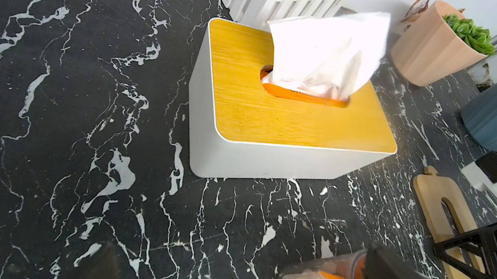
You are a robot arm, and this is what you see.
If the gripper moves 30 cm in the direction it points, is it still short of the tissue paper at pixel [328, 51], or not?
no
What translation, sideways and vertical only, points the jaws at the tissue paper at pixel [328, 51]? Measure in cm. Roughly is fine. Positive means right and down.
(+8, -3)
Need the left-right offset of the white tissue box at pixel [257, 134] wrt the fingertips. Measure in cm. Roughly is fine. Positive means right.
+1
